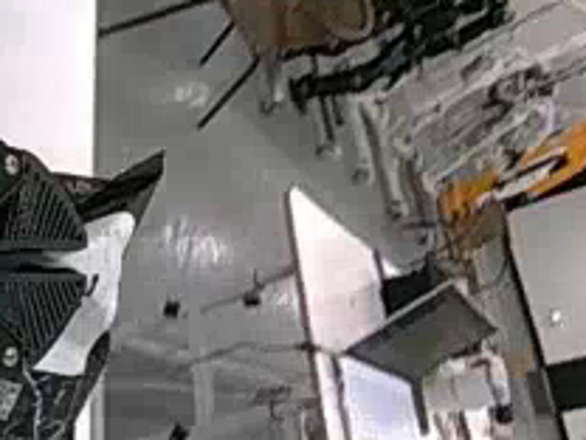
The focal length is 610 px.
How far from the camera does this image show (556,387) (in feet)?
24.417

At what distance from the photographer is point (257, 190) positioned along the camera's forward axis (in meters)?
2.732

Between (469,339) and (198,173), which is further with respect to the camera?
(198,173)

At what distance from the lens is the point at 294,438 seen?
7.318 ft

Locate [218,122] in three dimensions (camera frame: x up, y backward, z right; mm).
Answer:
(409, -2622, -320)

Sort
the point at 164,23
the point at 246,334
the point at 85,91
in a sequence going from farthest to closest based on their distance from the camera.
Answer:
the point at 164,23, the point at 246,334, the point at 85,91

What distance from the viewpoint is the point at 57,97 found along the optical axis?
0.566 meters

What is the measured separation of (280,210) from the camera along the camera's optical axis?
2863 millimetres

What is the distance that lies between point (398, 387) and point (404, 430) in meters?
0.088

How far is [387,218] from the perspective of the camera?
442.4 cm

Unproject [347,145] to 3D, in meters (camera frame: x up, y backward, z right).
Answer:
(0.489, -4.111, 0.360)

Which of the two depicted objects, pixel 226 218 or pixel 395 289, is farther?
pixel 226 218

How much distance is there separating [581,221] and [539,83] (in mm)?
3836

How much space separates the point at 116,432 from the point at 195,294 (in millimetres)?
641

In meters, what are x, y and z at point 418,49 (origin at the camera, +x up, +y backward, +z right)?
(0.882, -3.254, 0.648)

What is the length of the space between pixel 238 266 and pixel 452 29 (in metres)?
1.736

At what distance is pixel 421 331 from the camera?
1111 mm

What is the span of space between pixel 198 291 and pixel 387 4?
1846 millimetres

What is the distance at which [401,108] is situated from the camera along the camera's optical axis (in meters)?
5.293

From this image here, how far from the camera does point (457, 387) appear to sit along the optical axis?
138.7cm

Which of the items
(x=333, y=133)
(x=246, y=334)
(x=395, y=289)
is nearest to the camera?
(x=395, y=289)

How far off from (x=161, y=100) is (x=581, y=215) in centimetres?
642.7
